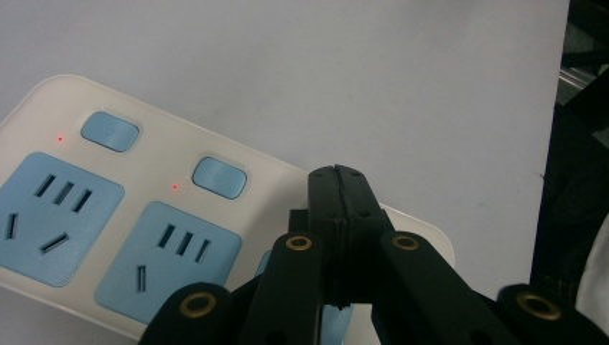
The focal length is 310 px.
How far does the camera sit from the surface at 25,151? In m, please. A rough figure will do. Digits only.
Answer: 0.10
Between the surface at 16,265 and the surface at 354,130, what's closest to the camera?
Answer: surface at 16,265
How far does the camera sit from the surface at 510,170? In m, please. A rough figure will do. Digits only.
Answer: 0.17
Can you tell how far the surface at 464,95 is from the camera? In m, please. A rough figure will do. Digits only.
Answer: 0.18
Which one is farther, camera-wise: the surface at 257,88 or the surface at 516,94?
Answer: surface at 516,94
Next, the distance between the surface at 516,94 and the surface at 25,151. In m, please. A rough figure will do. Digits only.
Answer: 0.24
